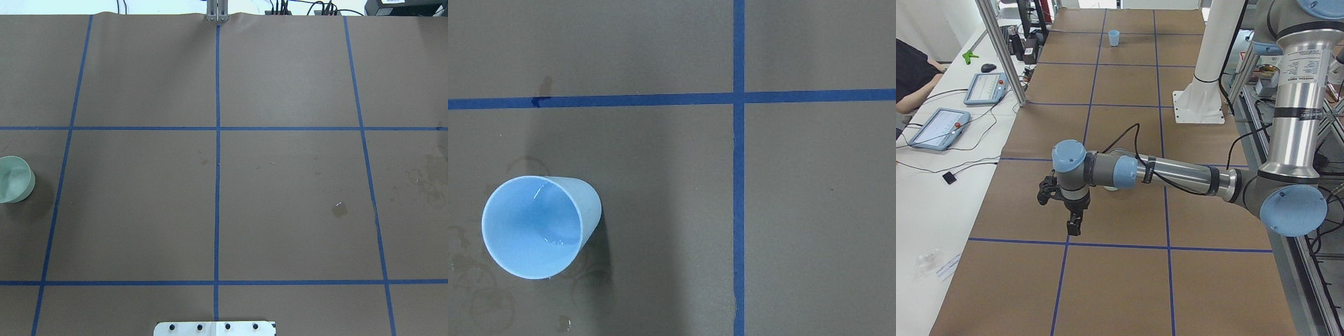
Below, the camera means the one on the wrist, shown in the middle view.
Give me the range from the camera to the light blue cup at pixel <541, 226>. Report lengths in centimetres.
35.5 cm
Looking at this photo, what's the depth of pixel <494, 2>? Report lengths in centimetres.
35.7 cm
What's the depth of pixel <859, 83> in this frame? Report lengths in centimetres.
32.7 cm
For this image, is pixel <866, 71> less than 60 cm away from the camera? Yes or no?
yes
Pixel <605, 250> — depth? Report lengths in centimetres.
36.4 cm
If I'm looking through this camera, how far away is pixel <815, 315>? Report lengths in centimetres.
34.7 cm
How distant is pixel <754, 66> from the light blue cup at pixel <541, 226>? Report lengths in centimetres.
24.2 cm
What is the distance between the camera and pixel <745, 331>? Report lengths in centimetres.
35.6 cm
